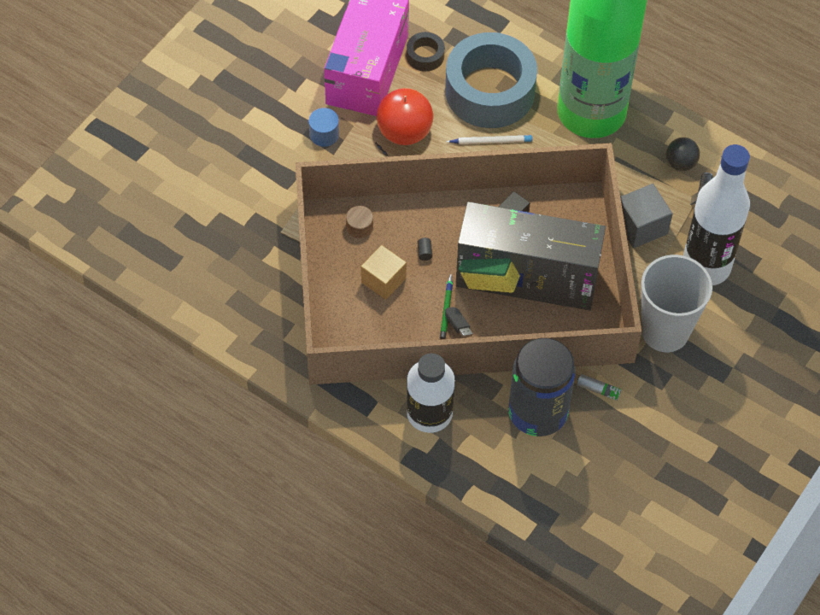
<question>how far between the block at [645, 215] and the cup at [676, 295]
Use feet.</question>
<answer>My estimate is 0.4 feet.</answer>
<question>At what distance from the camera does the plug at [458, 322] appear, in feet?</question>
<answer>Its depth is about 7.4 feet.</answer>
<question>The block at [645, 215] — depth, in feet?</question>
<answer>Approximately 7.6 feet.</answer>
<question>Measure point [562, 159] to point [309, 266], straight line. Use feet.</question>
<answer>My estimate is 1.1 feet.</answer>
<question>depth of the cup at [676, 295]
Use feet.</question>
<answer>7.5 feet or so.</answer>
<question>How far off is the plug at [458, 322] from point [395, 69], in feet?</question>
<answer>The distance is about 1.3 feet.</answer>
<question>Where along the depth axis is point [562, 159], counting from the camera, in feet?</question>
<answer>Looks like 7.7 feet.</answer>
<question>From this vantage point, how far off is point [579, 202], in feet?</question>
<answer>Depth: 7.8 feet.</answer>
